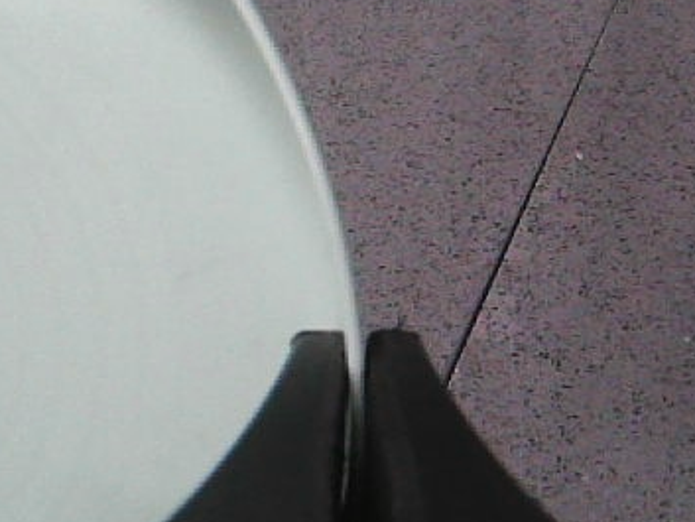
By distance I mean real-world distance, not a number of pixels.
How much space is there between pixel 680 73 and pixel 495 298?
0.180m

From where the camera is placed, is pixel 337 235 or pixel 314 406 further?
pixel 337 235

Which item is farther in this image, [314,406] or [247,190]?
[247,190]

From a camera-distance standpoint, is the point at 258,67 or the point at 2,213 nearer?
the point at 258,67

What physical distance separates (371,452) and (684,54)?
0.442 m

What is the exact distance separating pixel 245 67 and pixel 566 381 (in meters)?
0.254

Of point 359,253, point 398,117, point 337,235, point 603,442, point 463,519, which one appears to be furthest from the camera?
point 398,117

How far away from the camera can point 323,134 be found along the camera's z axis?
459 mm

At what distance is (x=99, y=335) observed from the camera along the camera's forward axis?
141mm

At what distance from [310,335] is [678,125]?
14.90 inches

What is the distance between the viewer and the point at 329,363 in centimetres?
10.6

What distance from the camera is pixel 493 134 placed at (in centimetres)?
45.2

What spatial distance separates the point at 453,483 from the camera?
3.34 inches

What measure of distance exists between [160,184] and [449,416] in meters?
0.059

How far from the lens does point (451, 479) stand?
0.280 feet

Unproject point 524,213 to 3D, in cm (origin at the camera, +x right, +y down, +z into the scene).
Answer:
(7.6, -2.0, 41.5)

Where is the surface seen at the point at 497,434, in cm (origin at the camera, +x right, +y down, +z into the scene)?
(5.1, 5.9, 34.0)

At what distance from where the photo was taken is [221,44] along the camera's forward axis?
0.423ft

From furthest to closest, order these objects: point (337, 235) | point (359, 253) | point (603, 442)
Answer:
point (359, 253)
point (603, 442)
point (337, 235)

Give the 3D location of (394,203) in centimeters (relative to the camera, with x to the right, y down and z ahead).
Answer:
(2.1, -2.5, 42.3)

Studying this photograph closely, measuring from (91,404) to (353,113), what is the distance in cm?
34.2

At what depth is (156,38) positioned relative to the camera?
133mm

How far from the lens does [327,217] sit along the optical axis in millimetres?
119
